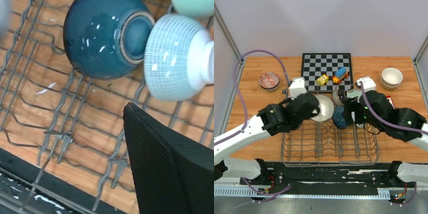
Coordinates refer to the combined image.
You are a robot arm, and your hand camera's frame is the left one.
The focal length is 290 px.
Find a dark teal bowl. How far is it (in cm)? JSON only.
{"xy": [102, 41], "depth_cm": 32.2}
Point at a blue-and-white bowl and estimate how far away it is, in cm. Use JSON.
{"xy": [179, 59], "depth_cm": 31.8}
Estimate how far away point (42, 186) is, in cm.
41.7
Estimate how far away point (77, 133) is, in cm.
42.6
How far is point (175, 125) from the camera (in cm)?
40.6
